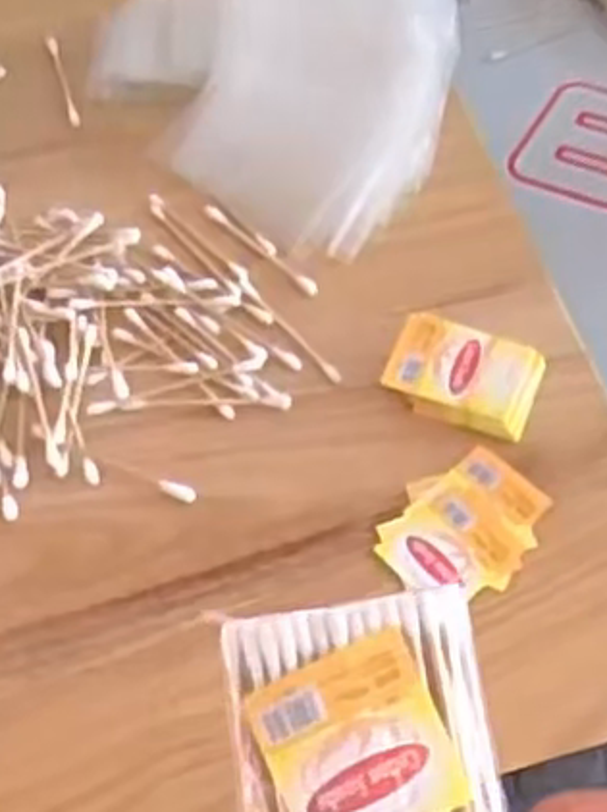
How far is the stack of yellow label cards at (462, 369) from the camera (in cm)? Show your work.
Endpoints: (388, 355), (534, 404)
Actual span ≈ 6.3 cm
Apparent span = sqrt((534 - 388)^2 + (404 - 355)^2) = 154 px
Focal length ≈ 1210 px
Distance from the camera = focal length * actual span / apparent span = 1210 * 6.3 / 154 = 49.5 cm
